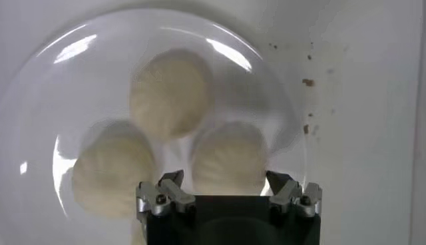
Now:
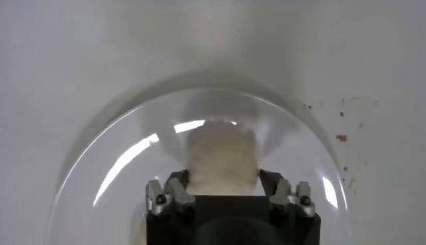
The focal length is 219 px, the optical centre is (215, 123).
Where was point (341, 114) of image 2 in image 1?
[309, 57]
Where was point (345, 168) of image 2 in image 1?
[310, 114]
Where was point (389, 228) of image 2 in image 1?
[353, 182]
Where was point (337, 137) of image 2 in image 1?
[304, 81]
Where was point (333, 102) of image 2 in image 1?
[300, 44]
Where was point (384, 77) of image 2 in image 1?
[357, 22]
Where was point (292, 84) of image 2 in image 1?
[258, 21]
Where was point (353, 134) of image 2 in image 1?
[322, 80]
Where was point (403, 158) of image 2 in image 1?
[373, 109]
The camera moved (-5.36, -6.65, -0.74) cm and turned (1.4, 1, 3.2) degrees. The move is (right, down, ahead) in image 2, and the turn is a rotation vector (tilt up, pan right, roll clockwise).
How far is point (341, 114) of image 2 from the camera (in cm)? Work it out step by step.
In image 1: (309, 57)
Lens distortion: small
With the camera's turn undone = (309, 57) rotated by (-1.4, -1, -3.2) degrees = (300, 58)
Disparity in y = 58 - 114 = -56 px
Pixels from centre = 58 - 123 = -65 px
Depth = (focal length × move down - pixels from centre × move ahead) / disparity = (219 × (-6.65) - (-65) × (-0.74)) / (-56) = (-1456.35 - 48.1) / (-56) = -1504.45 / (-56) = 26.9 cm
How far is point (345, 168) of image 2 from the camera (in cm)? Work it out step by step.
In image 1: (310, 114)
Lens distortion: small
With the camera's turn undone = (310, 114) rotated by (-1.4, -1, -3.2) degrees = (305, 114)
Disparity in y = 114 - 168 = -54 px
Pixels from centre = 114 - 123 = -9 px
Depth = (focal length × move down - pixels from centre × move ahead) / disparity = (219 × (-6.65) - (-9) × (-0.74)) / (-54) = (-1456.35 - 6.66) / (-54) = -1463.01 / (-54) = 27.1 cm
